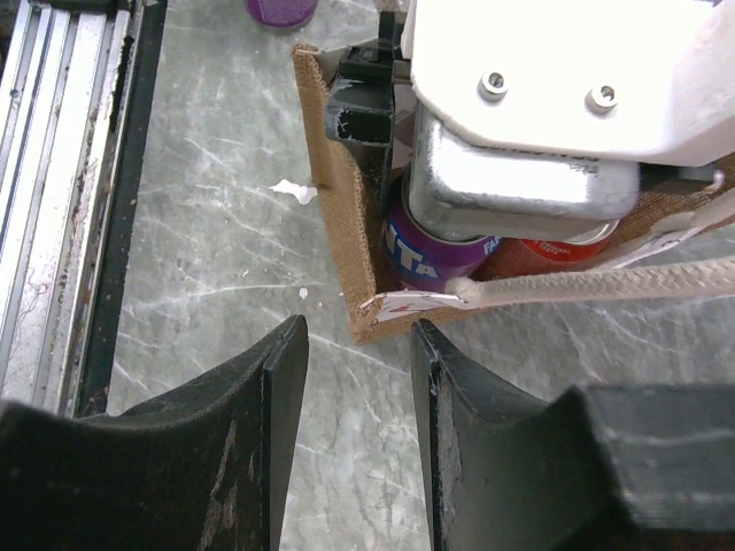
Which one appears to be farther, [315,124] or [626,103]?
[315,124]

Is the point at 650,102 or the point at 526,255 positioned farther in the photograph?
the point at 526,255

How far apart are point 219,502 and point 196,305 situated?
11.60 inches

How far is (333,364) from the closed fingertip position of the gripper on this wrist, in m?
0.192

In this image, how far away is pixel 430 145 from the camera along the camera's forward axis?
0.084 metres

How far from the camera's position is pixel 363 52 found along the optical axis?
173mm

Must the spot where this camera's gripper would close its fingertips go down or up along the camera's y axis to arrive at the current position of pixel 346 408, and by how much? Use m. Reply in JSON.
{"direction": "down", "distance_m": 0.081}

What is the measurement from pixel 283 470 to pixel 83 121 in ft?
1.250

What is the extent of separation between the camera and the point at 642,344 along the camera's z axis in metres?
0.351

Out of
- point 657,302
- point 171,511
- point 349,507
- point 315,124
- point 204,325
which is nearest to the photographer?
point 171,511

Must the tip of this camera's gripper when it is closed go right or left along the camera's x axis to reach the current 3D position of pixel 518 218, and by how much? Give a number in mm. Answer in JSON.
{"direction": "right", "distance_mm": 31}

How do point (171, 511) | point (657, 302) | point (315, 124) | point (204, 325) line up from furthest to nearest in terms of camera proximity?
1. point (657, 302)
2. point (204, 325)
3. point (315, 124)
4. point (171, 511)

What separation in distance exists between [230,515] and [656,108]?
3.90 inches

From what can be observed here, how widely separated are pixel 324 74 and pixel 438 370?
162mm

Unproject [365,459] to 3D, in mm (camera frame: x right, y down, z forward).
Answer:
(-7, 133, 320)

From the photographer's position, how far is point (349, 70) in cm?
16.8

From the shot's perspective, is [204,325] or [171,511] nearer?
[171,511]

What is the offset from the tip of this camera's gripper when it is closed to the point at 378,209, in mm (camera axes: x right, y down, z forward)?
(4, -49, 84)

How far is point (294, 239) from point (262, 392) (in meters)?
0.271

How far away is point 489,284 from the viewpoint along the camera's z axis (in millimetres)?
177

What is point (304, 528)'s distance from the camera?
30.8 cm

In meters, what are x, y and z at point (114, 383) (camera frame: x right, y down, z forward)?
(-0.187, 0.080, 0.320)

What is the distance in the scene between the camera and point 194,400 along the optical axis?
7.8 cm

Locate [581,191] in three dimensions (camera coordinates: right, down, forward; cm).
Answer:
(3.8, -1.5, 8.3)

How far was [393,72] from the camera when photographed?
0.168 m

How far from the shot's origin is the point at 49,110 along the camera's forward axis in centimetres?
36.2

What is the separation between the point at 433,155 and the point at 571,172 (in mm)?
26
